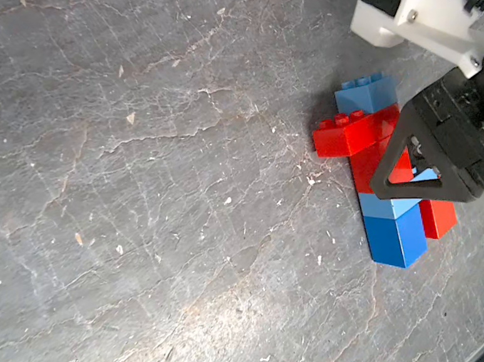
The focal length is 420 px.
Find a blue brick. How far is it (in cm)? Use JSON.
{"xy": [397, 242], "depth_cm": 32.2}
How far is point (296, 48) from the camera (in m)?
0.303
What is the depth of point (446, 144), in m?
0.248
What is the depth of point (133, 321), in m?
0.227
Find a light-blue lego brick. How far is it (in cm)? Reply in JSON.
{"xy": [368, 94], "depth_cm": 29.7}
